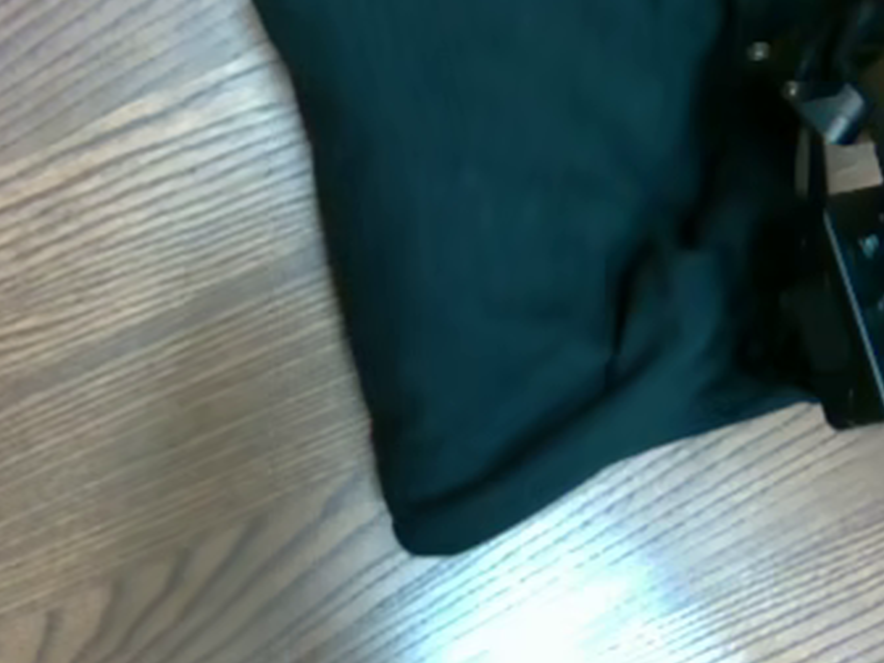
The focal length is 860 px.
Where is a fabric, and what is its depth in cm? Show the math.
Location: (551, 143)
Edge pixels: (332, 270), (792, 147)
Apparent span = √((792 - 332)² + (270 - 147)²) = 476 px
Actual span ≈ 18.1 cm
Distance = focal length × actual span / apparent span = 860 × 18.1 / 476 = 32.7 cm
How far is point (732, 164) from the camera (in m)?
0.326
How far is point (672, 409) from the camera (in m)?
0.343
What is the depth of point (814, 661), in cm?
40.1
